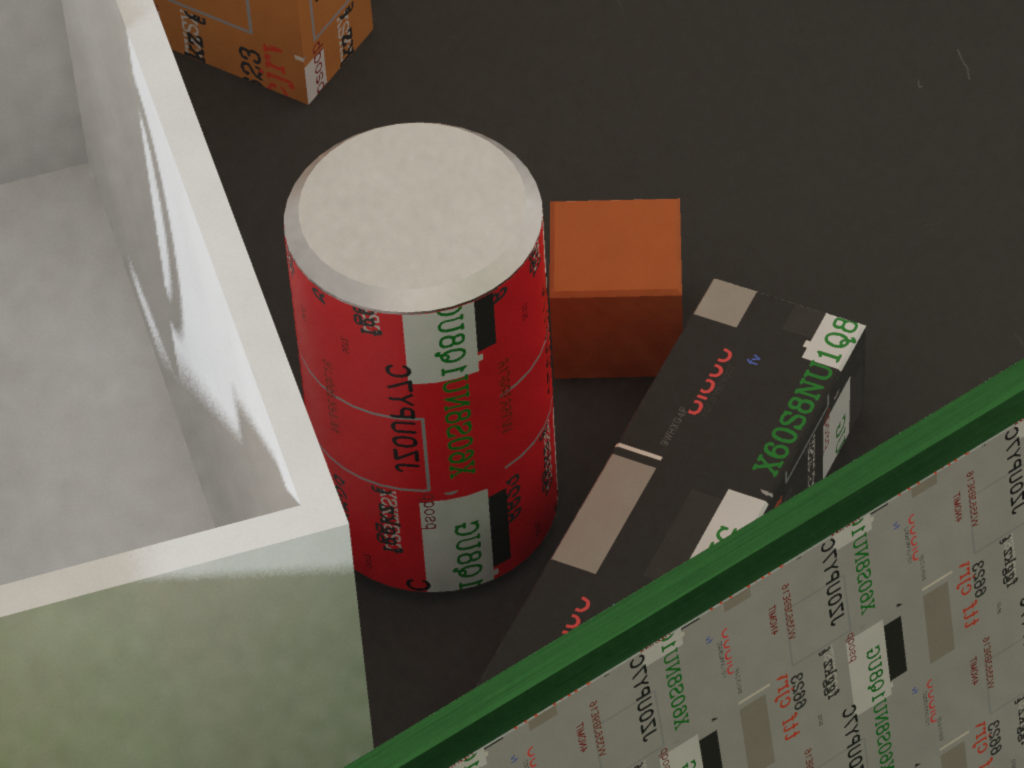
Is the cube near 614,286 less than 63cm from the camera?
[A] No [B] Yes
A
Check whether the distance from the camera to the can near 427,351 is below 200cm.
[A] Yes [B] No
A
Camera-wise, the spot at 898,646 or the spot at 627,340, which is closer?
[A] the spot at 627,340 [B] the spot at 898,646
B
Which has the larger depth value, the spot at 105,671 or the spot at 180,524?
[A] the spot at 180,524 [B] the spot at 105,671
A
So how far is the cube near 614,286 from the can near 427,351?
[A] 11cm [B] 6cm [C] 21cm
A
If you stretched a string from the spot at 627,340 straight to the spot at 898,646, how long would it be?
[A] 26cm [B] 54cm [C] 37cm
A
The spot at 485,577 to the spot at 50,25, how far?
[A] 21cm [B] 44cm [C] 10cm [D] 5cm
A
